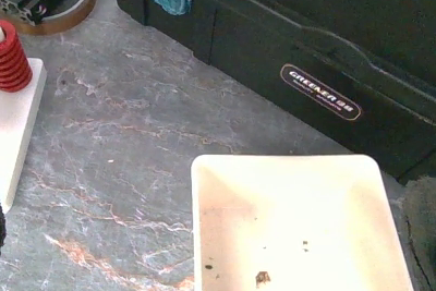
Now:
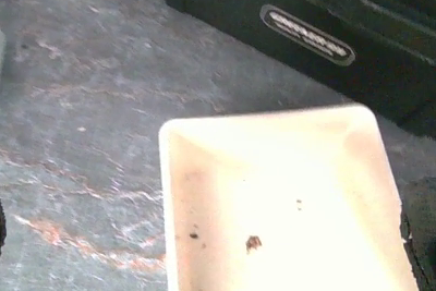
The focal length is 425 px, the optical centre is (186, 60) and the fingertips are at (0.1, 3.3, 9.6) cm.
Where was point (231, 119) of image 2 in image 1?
[254, 158]
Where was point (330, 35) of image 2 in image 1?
[341, 93]
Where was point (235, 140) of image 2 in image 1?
[255, 178]
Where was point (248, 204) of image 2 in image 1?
[259, 241]
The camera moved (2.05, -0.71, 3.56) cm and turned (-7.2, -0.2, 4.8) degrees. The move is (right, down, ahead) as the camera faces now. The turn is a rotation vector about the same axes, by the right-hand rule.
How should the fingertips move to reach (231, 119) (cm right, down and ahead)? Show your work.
In image 1: (254, 158)
Lens distortion: small
Corrected for the turn = (254, 158) rotated by (7.2, 0.2, -4.8) degrees = (260, 97)
Shift in x = 260 - 231 = 29 px
Pixels from centre = 260 - 186 = 74 px
Depth = (focal length * move right - pixels from centre * move ahead) / shift = (425 * 2.05 - 74 * 3.56) / 29 = (871.25 - 263.44) / 29 = 607.81 / 29 = 21.0 cm
Right of the camera = (x - centre x) * depth / focal length = (231 - 186) * 21.0 / 425 = 2.2 cm
Down from the camera = (y - centre y) * depth / focal length = (119 - 60) * 21.0 / 425 = 2.9 cm
From the fingertips = (right, down, depth) - fingertips = (2.2, 2.9, 21.0) - (0.1, 3.3, 9.6) = (2.1, -0.4, 11.4) cm
Between the fingers? no
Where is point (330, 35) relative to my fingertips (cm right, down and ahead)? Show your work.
In image 1: (341, 93)
Lens distortion: small
Corrected for the turn = (341, 93) rotated by (7.2, 0.2, -4.8) degrees = (343, 26)
Shift in x = 343 - 330 = 13 px
Pixels from centre = 343 - 186 = 157 px
Depth = (focal length * move right - pixels from centre * move ahead) / shift = (425 * 2.05 - 157 * 3.56) / 13 = (871.25 - 558.92) / 13 = 312.33 / 13 = 24.0 cm
Right of the camera = (x - centre x) * depth / focal length = (330 - 186) * 24.0 / 425 = 8.1 cm
Down from the camera = (y - centre y) * depth / focal length = (35 - 60) * 24.0 / 425 = -1.4 cm
From the fingertips = (right, down, depth) - fingertips = (8.1, -1.4, 24.0) - (0.1, 3.3, 9.6) = (8.0, -4.7, 14.4) cm
Between the fingers? no
